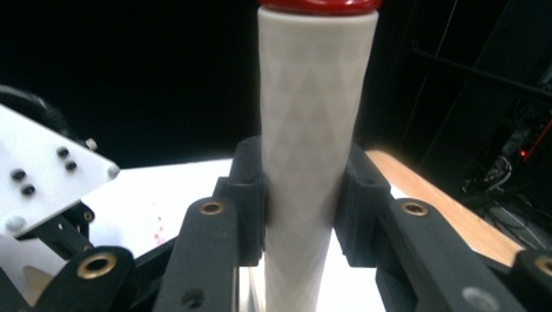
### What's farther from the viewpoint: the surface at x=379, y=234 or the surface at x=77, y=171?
surface at x=77, y=171

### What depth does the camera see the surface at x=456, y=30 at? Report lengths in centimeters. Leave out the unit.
110.5

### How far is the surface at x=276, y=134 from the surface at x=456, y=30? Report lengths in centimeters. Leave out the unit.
131.1

